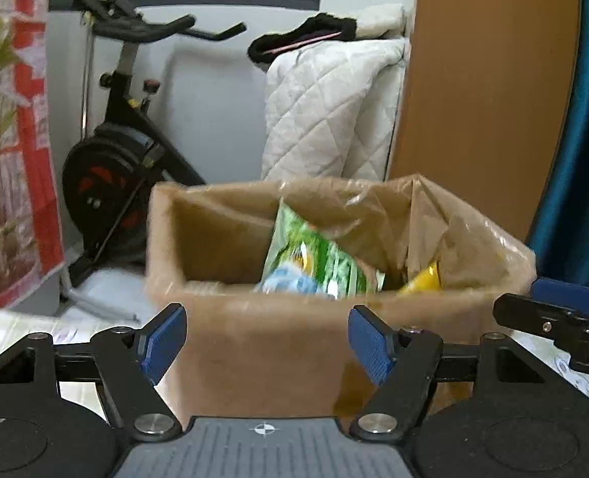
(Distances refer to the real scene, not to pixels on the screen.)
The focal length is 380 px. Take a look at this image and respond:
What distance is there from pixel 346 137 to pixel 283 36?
369 mm

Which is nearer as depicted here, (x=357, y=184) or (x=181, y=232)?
(x=181, y=232)

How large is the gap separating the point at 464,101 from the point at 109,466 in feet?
2.198

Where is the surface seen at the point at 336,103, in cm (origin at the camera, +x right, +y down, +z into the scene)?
(8.9, -27.5, 73.7)

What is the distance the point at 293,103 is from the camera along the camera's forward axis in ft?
2.612

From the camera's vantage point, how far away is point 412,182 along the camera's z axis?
0.429 m

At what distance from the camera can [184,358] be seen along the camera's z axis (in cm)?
19.6

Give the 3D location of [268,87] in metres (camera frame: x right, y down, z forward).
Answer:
(-0.060, -0.360, 0.856)

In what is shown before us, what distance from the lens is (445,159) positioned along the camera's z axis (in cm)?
62.6

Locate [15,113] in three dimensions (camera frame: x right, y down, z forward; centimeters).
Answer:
(-67.3, -30.2, 70.2)

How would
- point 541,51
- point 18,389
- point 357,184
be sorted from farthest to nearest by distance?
point 541,51, point 357,184, point 18,389

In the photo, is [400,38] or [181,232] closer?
[181,232]

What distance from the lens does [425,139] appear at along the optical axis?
61.8cm

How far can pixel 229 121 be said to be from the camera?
1.271 meters

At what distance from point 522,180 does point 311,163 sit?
1.417 feet

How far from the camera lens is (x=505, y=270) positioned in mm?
297

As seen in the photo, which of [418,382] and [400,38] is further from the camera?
[400,38]

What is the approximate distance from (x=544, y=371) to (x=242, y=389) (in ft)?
0.597

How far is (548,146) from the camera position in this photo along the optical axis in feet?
1.850

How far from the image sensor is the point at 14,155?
2.405 ft

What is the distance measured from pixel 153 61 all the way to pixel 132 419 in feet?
4.750

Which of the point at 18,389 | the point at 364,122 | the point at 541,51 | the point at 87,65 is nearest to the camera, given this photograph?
the point at 18,389

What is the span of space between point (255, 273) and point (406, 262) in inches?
7.13
